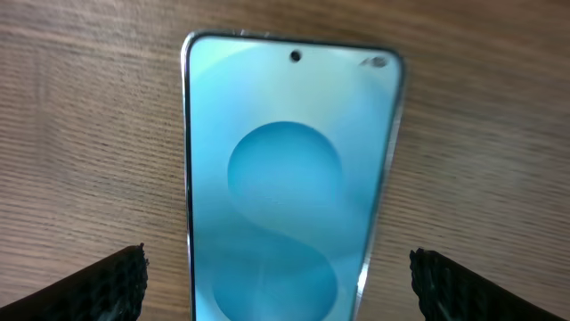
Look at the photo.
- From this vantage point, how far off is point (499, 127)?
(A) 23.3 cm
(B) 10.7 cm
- B
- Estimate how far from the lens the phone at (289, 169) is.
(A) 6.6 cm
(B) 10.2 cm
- B
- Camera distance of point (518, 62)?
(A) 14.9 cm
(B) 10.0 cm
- B
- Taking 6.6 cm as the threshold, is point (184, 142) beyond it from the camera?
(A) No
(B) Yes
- B
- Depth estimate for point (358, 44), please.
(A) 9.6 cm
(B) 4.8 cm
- A
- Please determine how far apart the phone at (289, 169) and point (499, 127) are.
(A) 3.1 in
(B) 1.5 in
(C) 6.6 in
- A
